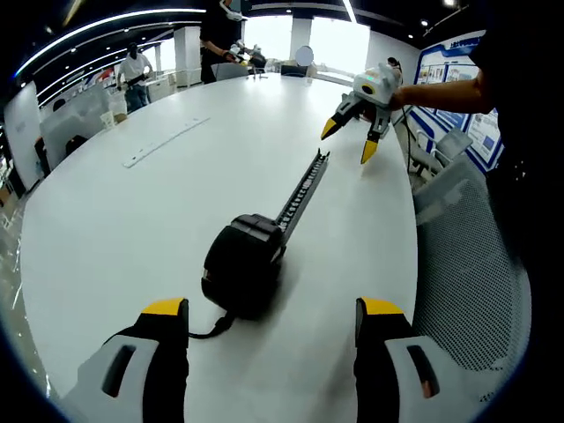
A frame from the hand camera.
**Along the camera's viewing axis, how much farther is the surface at (238, 63) than the surface at (171, 246) in mm?**
993 mm

**Along the camera's viewing axis, how much farther is the surface at (307, 90) than the surface at (181, 199) in mm?**
699 mm

**Along the camera's viewing axis, how much farther is the surface at (352, 200) than the surface at (283, 367) in mm?**
163 mm

